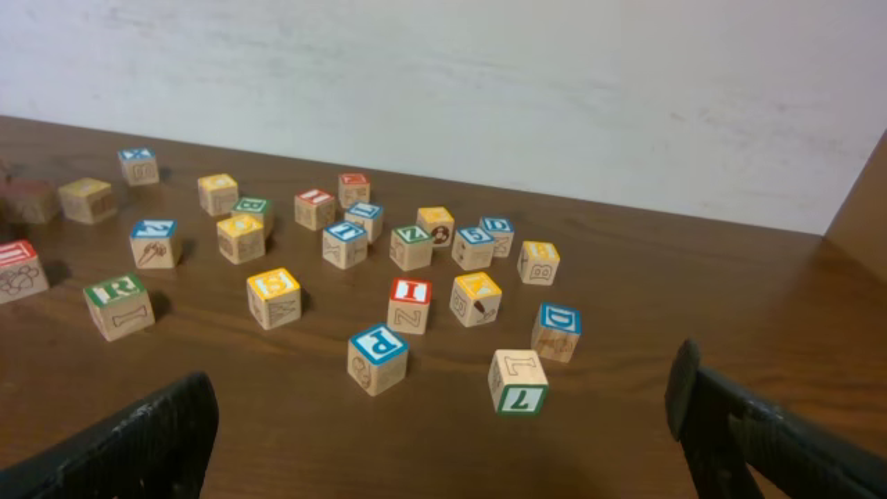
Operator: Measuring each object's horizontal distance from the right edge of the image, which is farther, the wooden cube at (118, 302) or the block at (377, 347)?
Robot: the wooden cube
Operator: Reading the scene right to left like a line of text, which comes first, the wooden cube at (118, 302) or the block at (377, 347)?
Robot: the block
